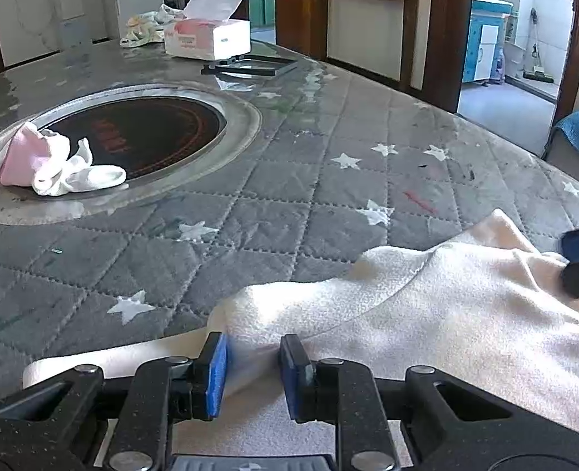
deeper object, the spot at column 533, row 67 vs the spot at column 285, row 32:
The spot at column 533, row 67.
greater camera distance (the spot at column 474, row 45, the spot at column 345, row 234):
The spot at column 474, row 45.
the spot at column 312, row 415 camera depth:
0.103 meters.
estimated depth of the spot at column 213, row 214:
0.269 meters.
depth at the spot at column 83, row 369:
0.088 meters.
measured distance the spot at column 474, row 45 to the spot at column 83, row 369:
3.013 meters.
